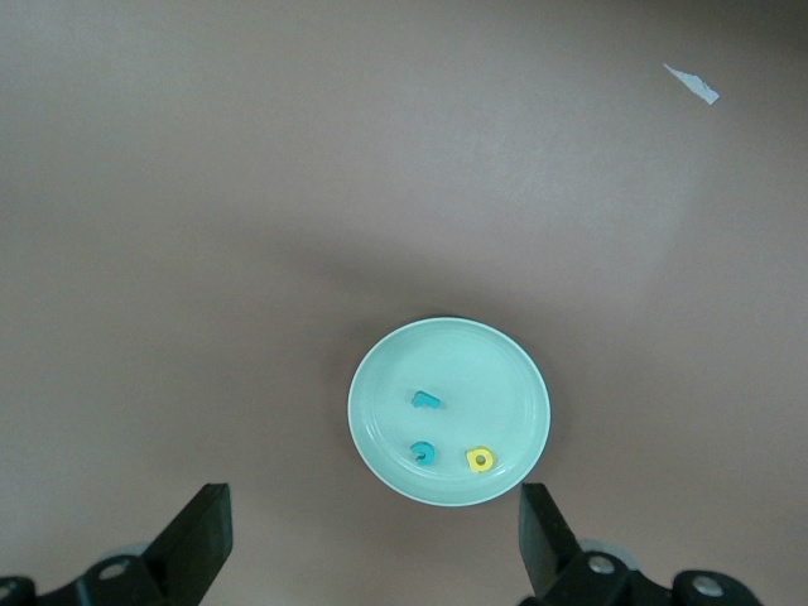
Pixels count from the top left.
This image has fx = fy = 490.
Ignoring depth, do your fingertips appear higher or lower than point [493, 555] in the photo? higher
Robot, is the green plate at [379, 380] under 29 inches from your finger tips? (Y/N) Y
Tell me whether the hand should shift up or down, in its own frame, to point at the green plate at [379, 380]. down
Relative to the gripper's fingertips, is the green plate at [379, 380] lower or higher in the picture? higher
